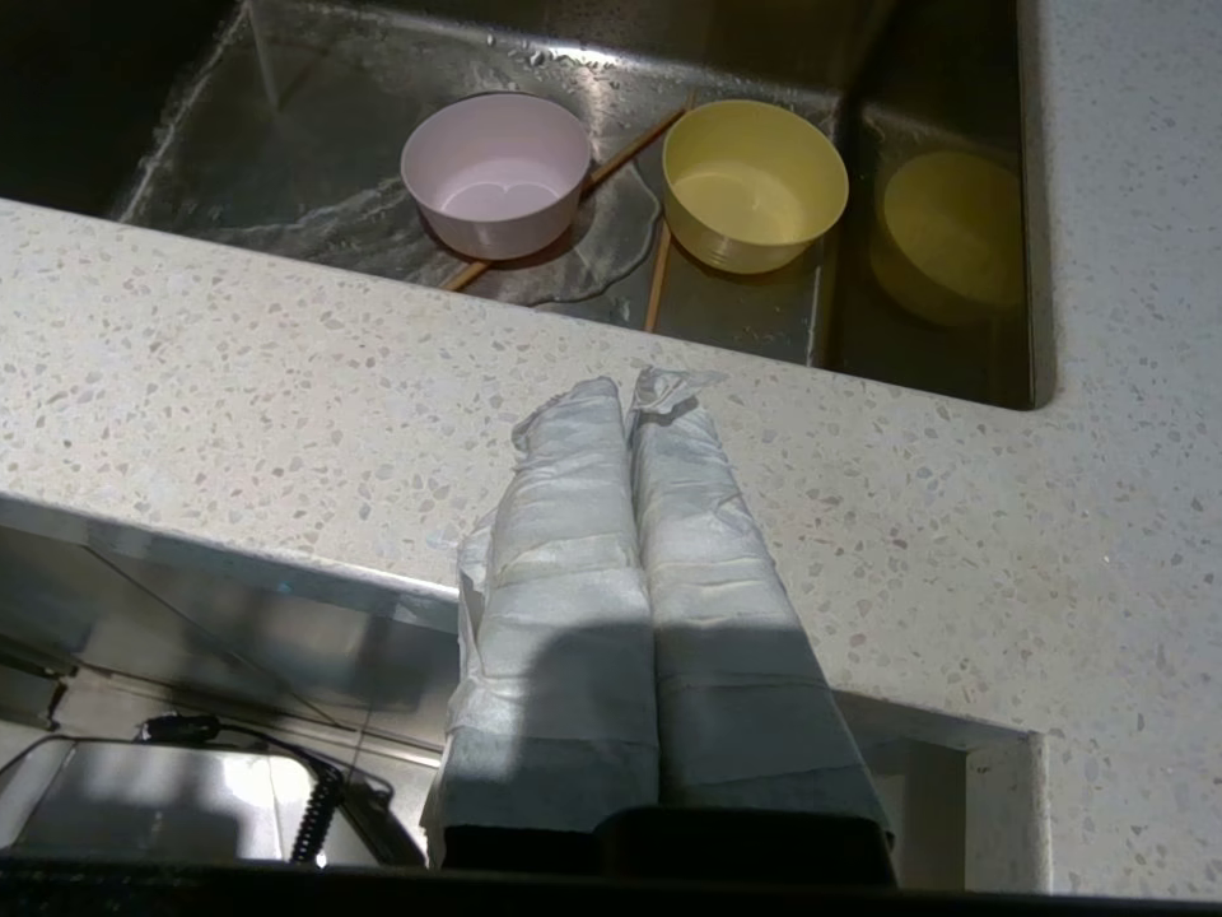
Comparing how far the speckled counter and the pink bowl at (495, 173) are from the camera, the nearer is the speckled counter.
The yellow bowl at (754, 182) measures 11.9 cm across.
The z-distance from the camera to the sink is 56.5 cm.
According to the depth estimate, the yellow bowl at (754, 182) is 55.7 cm from the camera.
